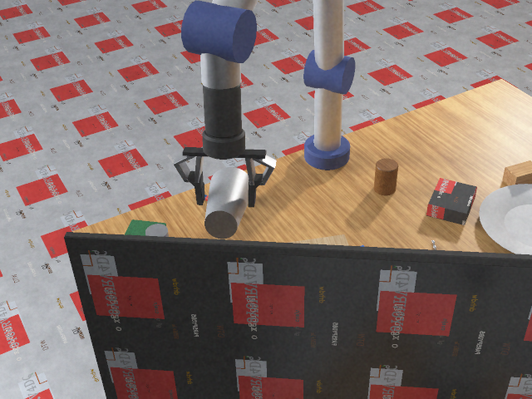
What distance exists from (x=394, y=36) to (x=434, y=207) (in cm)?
217.5

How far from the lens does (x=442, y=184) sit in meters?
1.38

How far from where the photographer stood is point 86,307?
29.90 inches

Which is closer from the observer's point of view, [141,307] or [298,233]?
[141,307]

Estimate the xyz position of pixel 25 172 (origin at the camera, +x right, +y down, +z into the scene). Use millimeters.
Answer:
(-851, -96, 2625)

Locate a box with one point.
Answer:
[451, 201]

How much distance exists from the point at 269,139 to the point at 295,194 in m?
1.35

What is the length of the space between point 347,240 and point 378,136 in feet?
1.10

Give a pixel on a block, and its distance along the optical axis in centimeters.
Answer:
(518, 174), 139.0 centimeters

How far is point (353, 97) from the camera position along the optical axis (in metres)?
2.96

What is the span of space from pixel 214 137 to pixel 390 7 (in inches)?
109.48

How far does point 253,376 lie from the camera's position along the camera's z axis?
80.1 cm

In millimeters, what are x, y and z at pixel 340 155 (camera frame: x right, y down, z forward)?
(145, -85, 1450)

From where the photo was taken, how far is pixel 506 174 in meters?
1.41

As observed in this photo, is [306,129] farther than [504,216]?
Yes

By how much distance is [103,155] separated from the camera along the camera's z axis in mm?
2692

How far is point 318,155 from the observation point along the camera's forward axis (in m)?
1.45

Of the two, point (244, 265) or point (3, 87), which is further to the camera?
point (3, 87)

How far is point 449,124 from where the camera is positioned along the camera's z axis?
5.195 ft
